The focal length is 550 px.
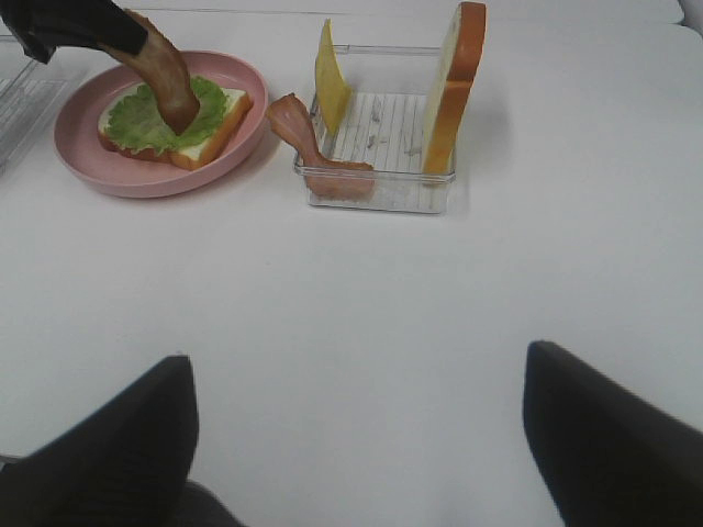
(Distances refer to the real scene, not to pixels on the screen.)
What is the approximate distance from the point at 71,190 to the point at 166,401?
45.9 cm

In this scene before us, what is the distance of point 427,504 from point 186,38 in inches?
22.94

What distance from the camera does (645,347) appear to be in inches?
14.98

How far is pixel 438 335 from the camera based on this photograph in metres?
0.394

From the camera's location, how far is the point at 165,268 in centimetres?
44.5

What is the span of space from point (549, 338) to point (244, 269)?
0.236m

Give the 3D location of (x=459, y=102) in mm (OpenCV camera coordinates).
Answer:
(81, -106, 417)

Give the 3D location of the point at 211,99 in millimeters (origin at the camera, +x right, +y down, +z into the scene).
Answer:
(-138, -141, 542)

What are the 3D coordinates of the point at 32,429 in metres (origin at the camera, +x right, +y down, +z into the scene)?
(-0.209, 0.122, 0.363)

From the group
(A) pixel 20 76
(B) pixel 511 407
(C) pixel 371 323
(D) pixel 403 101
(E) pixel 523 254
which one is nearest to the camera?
(B) pixel 511 407

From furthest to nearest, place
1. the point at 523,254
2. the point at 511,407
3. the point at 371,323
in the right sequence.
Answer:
the point at 523,254 > the point at 371,323 > the point at 511,407

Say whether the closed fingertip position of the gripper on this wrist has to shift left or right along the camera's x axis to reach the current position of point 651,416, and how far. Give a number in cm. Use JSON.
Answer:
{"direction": "right", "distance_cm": 4.5}

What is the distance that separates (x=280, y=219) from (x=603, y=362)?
0.272 meters

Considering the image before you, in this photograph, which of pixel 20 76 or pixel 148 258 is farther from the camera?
pixel 20 76

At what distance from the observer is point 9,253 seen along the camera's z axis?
462 millimetres

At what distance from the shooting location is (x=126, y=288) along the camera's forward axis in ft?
1.421

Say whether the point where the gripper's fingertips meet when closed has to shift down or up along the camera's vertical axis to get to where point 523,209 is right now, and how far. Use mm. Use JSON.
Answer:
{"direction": "up", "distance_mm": 60}

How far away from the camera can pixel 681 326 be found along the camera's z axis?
390mm

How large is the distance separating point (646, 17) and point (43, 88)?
69.5cm

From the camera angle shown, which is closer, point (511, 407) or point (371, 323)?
point (511, 407)

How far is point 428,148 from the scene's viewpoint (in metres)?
0.451

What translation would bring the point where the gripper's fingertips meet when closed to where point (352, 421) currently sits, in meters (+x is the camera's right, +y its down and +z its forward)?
(0.000, 0.084, 0.236)

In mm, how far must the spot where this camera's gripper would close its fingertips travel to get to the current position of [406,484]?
240

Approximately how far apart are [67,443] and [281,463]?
281 mm

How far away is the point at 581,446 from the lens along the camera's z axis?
103 millimetres

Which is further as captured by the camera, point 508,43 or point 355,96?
point 508,43

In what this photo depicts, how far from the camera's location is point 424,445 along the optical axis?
344mm
